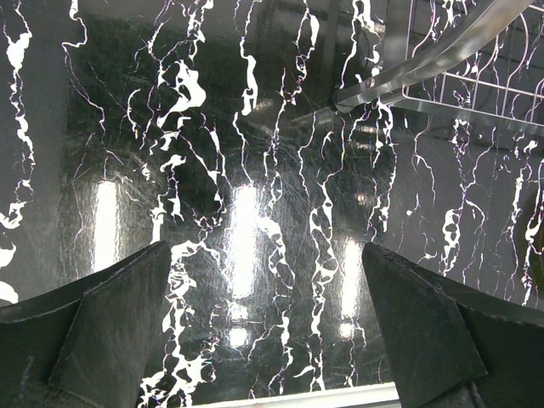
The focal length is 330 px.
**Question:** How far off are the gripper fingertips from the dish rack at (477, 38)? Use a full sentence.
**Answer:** The gap between the jaw tips and the dish rack is about 159 mm.

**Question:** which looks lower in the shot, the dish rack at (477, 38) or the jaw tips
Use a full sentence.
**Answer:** In the shot, the jaw tips appear lower than the dish rack at (477, 38).

